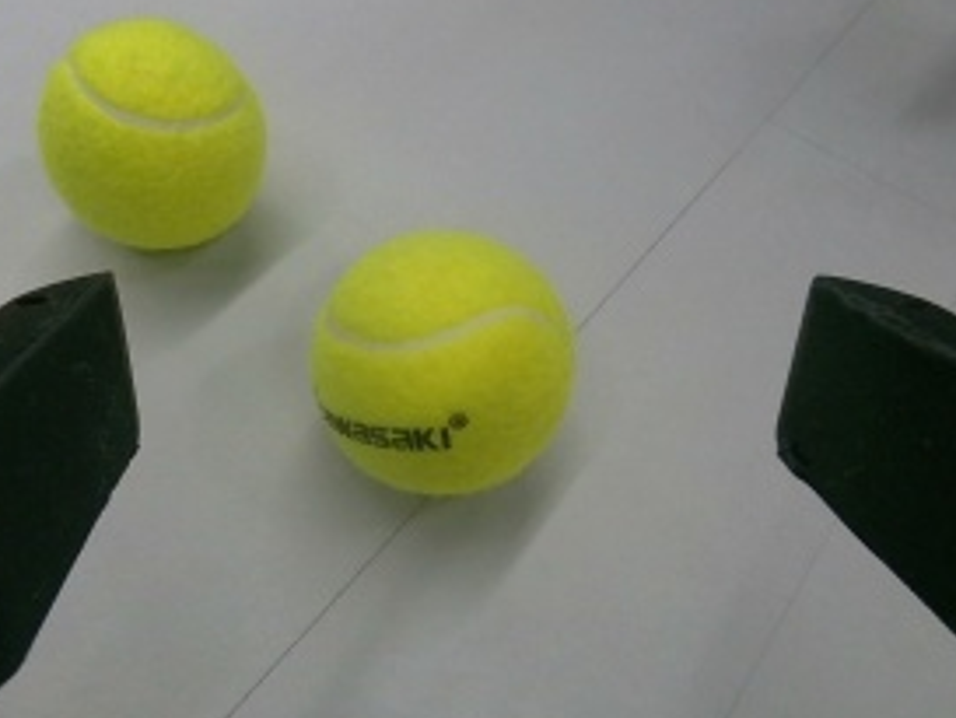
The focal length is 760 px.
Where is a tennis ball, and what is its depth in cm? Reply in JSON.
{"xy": [148, 106], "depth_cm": 20.0}
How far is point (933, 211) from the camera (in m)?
0.286
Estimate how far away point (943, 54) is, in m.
0.341
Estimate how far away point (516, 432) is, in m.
0.172
